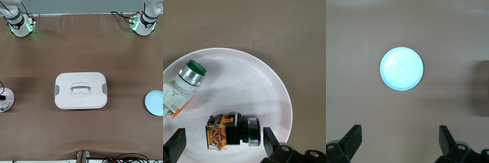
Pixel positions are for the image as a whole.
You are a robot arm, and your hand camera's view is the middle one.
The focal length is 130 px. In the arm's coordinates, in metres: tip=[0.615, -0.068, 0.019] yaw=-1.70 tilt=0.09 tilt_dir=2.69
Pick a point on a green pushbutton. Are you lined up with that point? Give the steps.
Green pushbutton: pixel (178, 95)
Spot straight below the gripper: (224, 129)
Offset right in the picture ~ -0.048 m
Offset up in the picture ~ 0.049 m
Picture right, in the arm's axes = (cos(yaw), sin(yaw)) = (cos(-1.70), sin(-1.70)) = (-0.129, -0.992)
Picture up, in the arm's axes = (-sin(yaw), cos(yaw)) = (0.992, -0.129)
Move = offset right * picture right + offset up * picture up = -0.048 * (-0.129, -0.992) + 0.049 * (0.992, -0.129) = (0.055, 0.041) m
New position = tip + move = (0.615, -0.068) + (0.055, 0.041) = (0.670, -0.027) m
Length of the move = sqrt(0.055**2 + 0.041**2) = 0.069 m
Lined up (within 0.02 m)? 0.069 >= 0.02, so no
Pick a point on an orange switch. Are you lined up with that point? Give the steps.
Orange switch: pixel (232, 131)
Spot straight below the gripper: (224, 129)
Offset right in the picture ~ 0.010 m
Offset up in the picture ~ 0.000 m
Picture right, in the arm's axes = (cos(yaw), sin(yaw)) = (cos(-1.70), sin(-1.70)) = (-0.129, -0.992)
Picture up, in the arm's axes = (-sin(yaw), cos(yaw)) = (0.992, -0.129)
Move = offset right * picture right + offset up * picture up = 0.010 * (-0.129, -0.992) + 0.000 * (0.992, -0.129) = (-0.001, -0.010) m
New position = tip + move = (0.615, -0.068) + (-0.001, -0.010) = (0.614, -0.078) m
Length of the move = sqrt((-0.001)**2 + (-0.010)**2) = 0.010 m
Lined up (within 0.02 m)? 0.010 < 0.02, so yes
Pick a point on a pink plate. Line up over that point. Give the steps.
Pink plate: pixel (266, 85)
Spot straight below the gripper: (224, 129)
Offset right in the picture ~ 0.055 m
Offset up in the picture ~ 0.052 m
Picture right, in the arm's axes = (cos(yaw), sin(yaw)) = (cos(-1.70), sin(-1.70)) = (-0.129, -0.992)
Picture up, in the arm's axes = (-sin(yaw), cos(yaw)) = (0.992, -0.129)
Move = offset right * picture right + offset up * picture up = 0.055 * (-0.129, -0.992) + 0.052 * (0.992, -0.129) = (0.044, -0.061) m
New position = tip + move = (0.615, -0.068) + (0.044, -0.061) = (0.659, -0.129) m
Length of the move = sqrt(0.044**2 + (-0.061)**2) = 0.075 m
Lined up already (within 0.02 m)? 0.075 >= 0.02, so no
